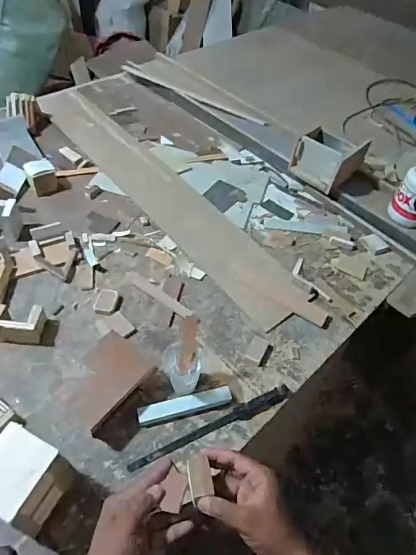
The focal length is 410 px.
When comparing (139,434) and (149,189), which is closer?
(139,434)

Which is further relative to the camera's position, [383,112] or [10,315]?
[383,112]

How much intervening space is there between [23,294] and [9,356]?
0.453ft

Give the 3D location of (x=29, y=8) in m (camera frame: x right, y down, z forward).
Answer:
(-0.991, -1.494, 2.264)

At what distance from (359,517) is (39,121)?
1.677 m

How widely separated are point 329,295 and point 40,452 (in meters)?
0.650

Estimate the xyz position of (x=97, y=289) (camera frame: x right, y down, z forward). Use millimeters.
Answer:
(-237, 24, 873)

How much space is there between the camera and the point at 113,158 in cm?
113.9

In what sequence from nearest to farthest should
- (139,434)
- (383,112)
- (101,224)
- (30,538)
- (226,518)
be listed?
(226,518)
(30,538)
(139,434)
(101,224)
(383,112)

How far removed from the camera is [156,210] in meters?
1.033

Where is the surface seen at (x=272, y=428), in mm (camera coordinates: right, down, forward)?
(257, 602, 1630)

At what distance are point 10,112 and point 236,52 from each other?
57.53 inches

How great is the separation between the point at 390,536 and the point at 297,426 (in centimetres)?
45.2

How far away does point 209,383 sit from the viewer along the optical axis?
761mm

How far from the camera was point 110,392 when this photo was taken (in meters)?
0.713

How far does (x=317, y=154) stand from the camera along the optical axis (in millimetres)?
1049

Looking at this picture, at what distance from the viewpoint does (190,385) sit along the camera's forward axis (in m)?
0.722

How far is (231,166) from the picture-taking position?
3.929 feet

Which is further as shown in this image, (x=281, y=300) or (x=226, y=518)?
(x=281, y=300)

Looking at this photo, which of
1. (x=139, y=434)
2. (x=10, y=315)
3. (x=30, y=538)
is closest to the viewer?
(x=30, y=538)

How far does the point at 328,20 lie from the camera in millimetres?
2021

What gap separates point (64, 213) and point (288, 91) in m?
1.355

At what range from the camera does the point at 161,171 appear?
1.113m
